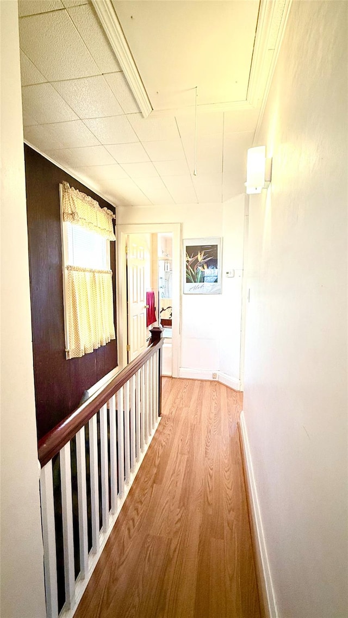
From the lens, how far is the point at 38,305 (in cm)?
209

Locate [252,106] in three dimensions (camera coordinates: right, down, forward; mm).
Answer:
(487, -1267, 1518)

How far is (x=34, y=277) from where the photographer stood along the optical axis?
6.63 ft

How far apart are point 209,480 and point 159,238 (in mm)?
5604

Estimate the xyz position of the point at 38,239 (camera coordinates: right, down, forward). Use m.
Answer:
(-1.16, -0.59, 2.09)

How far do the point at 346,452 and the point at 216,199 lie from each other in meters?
3.22

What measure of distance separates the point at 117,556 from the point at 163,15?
2.53 meters

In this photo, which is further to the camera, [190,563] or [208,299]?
[208,299]

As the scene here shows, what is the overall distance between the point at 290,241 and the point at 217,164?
1.79 meters

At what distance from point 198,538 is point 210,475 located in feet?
1.50

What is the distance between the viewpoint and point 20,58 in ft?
4.08

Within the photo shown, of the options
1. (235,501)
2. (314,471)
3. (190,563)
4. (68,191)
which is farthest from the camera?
(68,191)

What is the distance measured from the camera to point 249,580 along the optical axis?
1.13 meters

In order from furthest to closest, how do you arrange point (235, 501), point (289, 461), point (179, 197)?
point (179, 197)
point (235, 501)
point (289, 461)

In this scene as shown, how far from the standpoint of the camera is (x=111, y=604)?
1.04 m

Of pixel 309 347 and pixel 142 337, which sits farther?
pixel 142 337

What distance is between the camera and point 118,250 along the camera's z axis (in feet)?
11.8

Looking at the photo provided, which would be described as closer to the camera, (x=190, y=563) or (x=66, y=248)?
(x=190, y=563)

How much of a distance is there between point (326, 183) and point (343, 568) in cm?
76

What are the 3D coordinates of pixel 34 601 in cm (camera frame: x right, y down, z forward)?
(-40, 85, 70)

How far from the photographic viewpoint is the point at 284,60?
103 cm

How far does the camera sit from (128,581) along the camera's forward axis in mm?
1125

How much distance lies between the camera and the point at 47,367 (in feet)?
7.30
